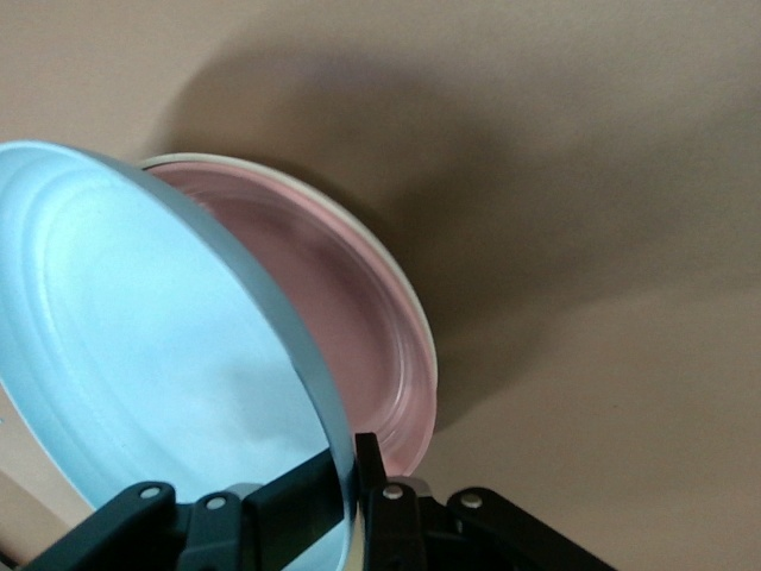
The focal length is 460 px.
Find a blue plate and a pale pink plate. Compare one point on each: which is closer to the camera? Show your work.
Blue plate: at (143, 345), depth ≈ 19.6 cm
Pale pink plate: at (357, 309), depth ≈ 22.2 cm
Compare the depths: 19.6 < 22.2
Closer to the camera: blue plate
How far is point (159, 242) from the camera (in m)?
0.16
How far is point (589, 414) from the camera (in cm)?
23.2
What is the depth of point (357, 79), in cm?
17.9
